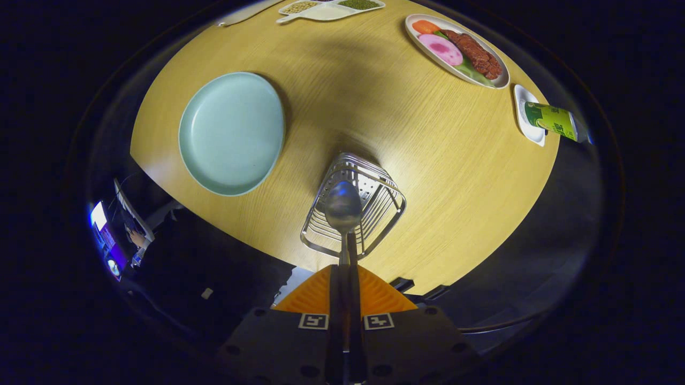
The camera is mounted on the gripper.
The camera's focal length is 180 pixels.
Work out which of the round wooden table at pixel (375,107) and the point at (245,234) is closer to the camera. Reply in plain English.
Measured from the camera, the closer of the round wooden table at pixel (375,107) and the point at (245,234) is the round wooden table at pixel (375,107).
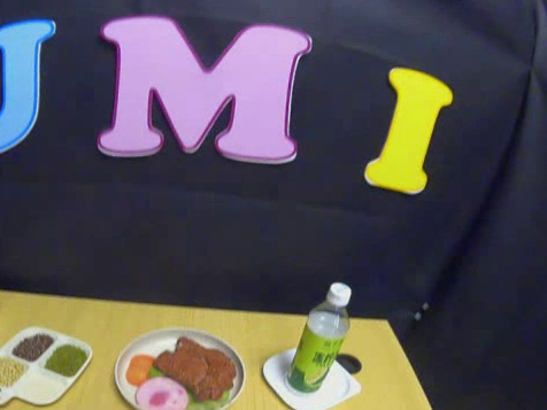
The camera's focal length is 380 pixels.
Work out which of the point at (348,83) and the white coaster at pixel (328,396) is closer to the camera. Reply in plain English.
Measured from the camera, the closer of the point at (348,83) and the white coaster at pixel (328,396) is the white coaster at pixel (328,396).
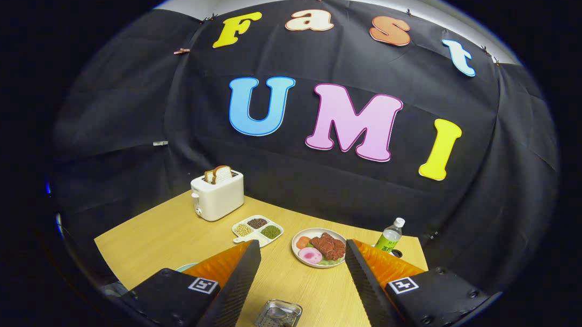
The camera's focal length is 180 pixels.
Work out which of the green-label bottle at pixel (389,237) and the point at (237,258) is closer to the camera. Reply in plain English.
Measured from the camera, the closer of the green-label bottle at pixel (389,237) and the point at (237,258) is the point at (237,258).
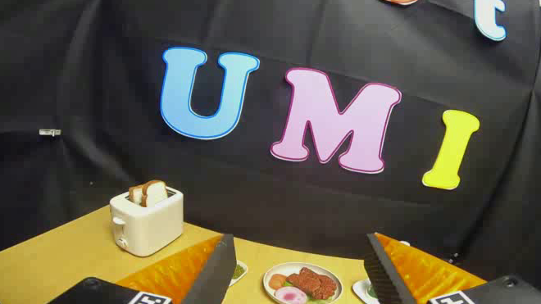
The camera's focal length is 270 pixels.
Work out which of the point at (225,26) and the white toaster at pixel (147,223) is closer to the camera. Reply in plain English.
Measured from the camera, the closer of the point at (225,26) and the white toaster at pixel (147,223) is the white toaster at pixel (147,223).
